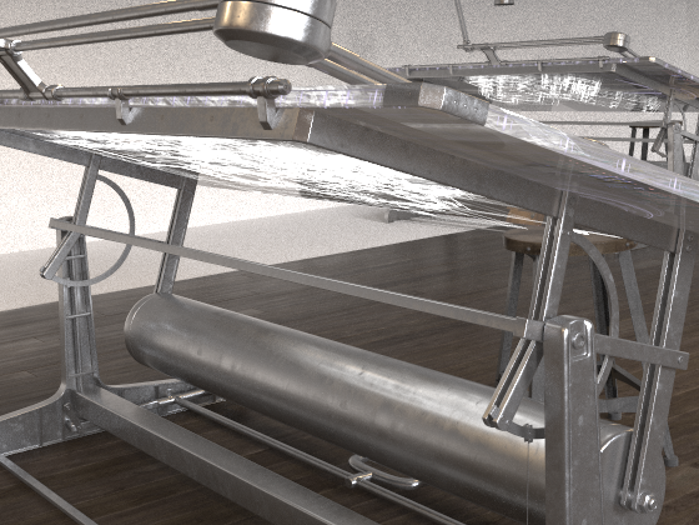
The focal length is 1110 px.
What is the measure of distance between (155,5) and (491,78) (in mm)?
4983

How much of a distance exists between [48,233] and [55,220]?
363cm

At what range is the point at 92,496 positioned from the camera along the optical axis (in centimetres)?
255

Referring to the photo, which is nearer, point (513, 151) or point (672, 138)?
point (513, 151)

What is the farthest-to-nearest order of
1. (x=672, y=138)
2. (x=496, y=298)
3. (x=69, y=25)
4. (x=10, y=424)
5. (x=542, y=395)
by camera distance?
(x=672, y=138), (x=496, y=298), (x=10, y=424), (x=542, y=395), (x=69, y=25)

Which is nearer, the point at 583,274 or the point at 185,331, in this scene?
the point at 185,331

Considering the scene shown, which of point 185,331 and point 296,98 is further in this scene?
point 185,331

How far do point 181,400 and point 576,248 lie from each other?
46.6 inches

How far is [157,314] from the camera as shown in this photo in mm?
2808

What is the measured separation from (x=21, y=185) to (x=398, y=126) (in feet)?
17.2

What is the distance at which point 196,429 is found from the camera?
298 centimetres

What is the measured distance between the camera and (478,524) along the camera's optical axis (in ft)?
7.54

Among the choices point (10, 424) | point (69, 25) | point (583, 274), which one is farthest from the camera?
point (583, 274)

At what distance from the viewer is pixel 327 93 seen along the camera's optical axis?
1.23 metres

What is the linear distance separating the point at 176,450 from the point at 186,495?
5.2 inches

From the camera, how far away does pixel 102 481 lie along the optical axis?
2.64 m

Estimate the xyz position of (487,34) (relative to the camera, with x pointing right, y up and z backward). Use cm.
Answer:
(103, 169, -810)

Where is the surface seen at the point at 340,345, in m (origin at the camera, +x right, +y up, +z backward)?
(-0.02, -0.17, -2.30)

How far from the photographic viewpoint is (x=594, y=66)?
206 inches

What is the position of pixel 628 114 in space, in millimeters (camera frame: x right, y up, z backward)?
(2332, 1233, -9126)

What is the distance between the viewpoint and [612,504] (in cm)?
170

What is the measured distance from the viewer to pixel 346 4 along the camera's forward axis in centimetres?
731

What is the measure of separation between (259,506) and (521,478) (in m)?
0.63
